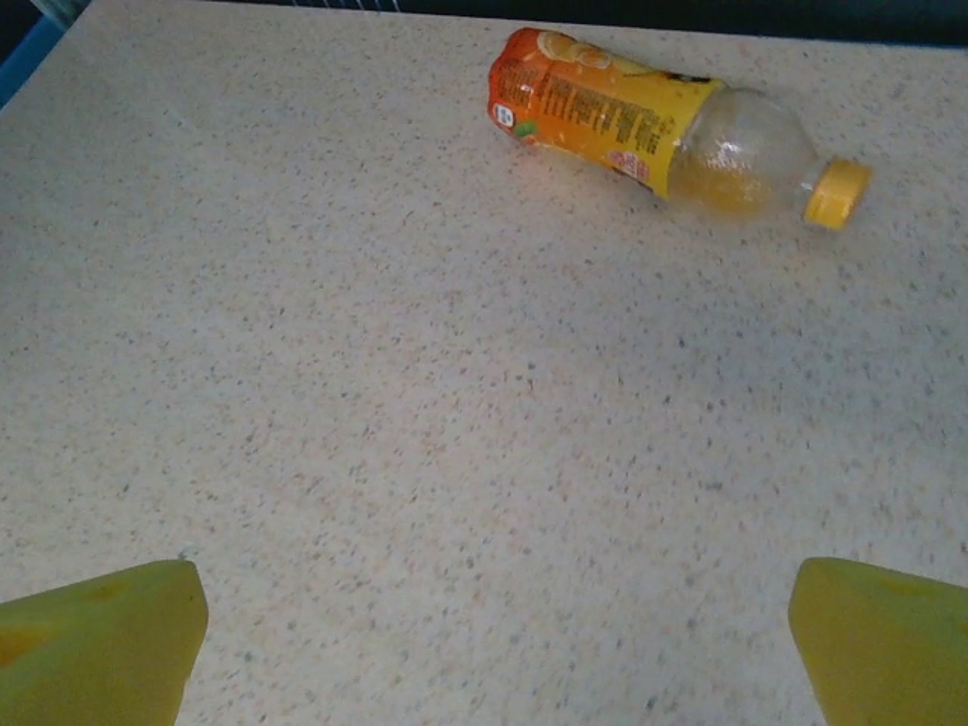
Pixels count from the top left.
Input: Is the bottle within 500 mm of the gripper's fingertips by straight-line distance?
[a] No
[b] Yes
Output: [b]
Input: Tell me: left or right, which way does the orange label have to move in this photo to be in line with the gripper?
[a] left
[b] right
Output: [a]
